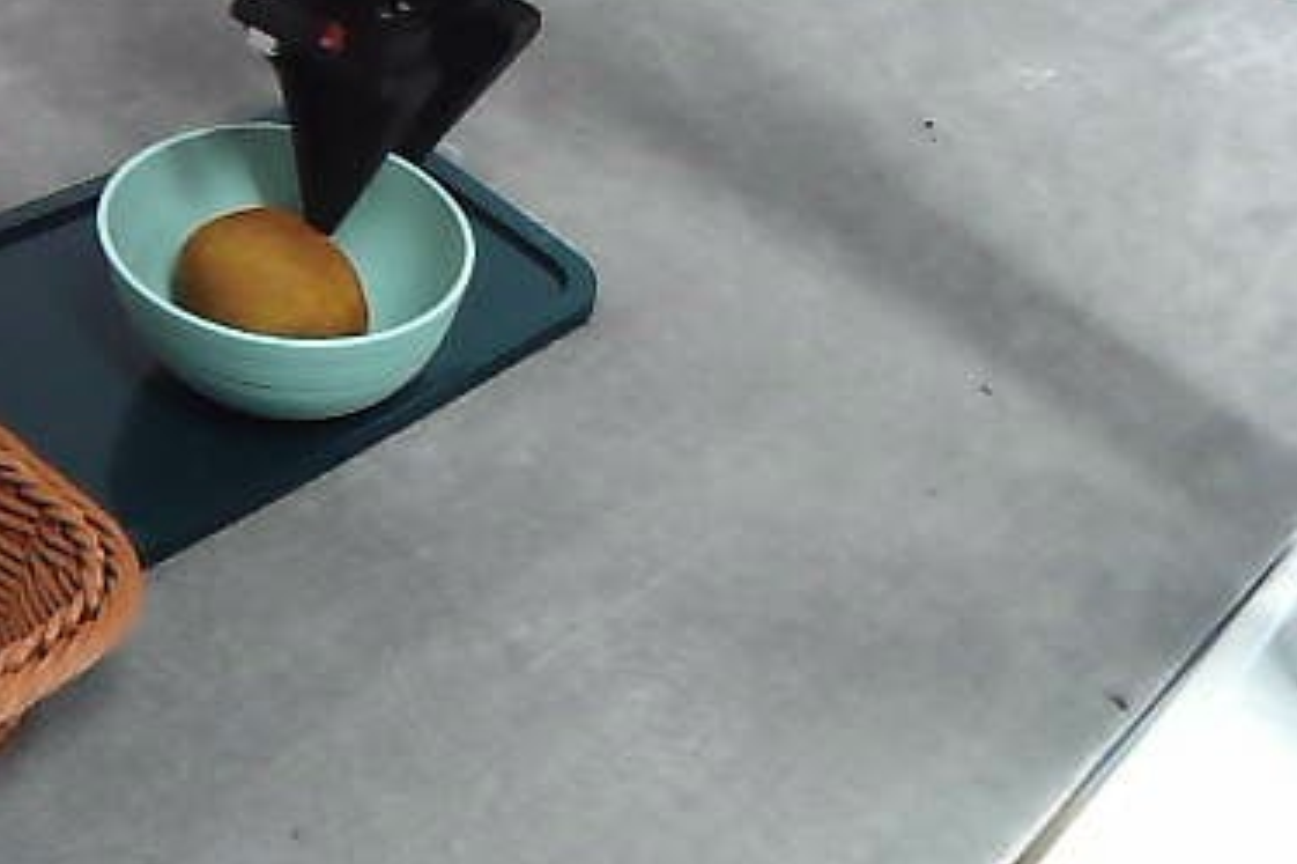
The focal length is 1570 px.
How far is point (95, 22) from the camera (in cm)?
67.9
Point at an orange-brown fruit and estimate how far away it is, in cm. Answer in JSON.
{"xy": [268, 268], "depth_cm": 52.0}
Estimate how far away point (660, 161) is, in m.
0.70
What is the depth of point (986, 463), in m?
0.60
